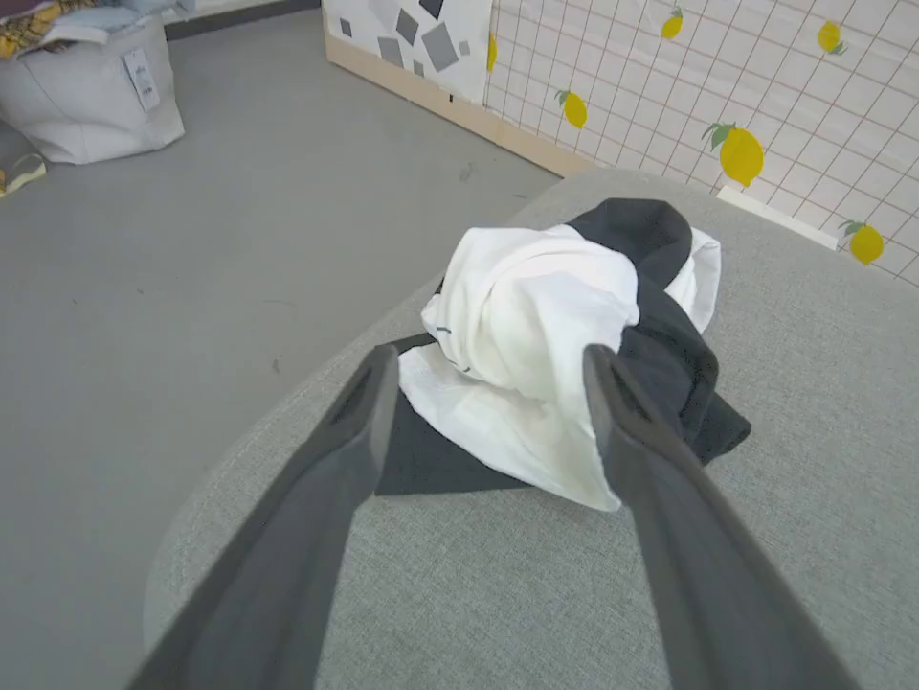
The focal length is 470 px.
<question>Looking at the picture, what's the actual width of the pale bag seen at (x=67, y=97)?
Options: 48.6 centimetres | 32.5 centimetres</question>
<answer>32.5 centimetres</answer>
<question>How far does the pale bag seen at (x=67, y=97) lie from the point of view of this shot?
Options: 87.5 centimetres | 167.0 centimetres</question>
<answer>87.5 centimetres</answer>
